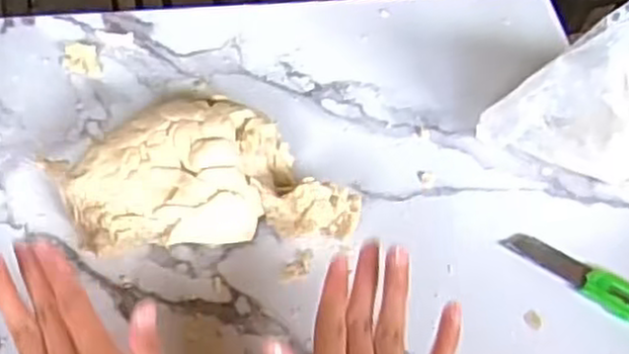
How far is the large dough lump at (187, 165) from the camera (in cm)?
46.1
